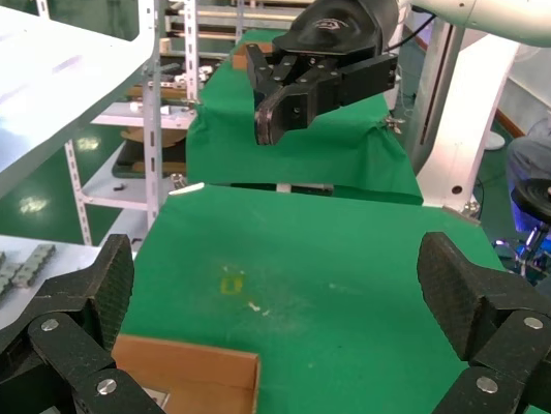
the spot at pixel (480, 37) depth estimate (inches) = 66
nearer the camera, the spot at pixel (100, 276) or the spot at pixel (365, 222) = spot at pixel (100, 276)
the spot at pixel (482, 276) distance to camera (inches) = 5
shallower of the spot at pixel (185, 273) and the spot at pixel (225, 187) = spot at pixel (185, 273)
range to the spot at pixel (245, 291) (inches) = 26
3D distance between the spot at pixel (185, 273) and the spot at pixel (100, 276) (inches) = 23
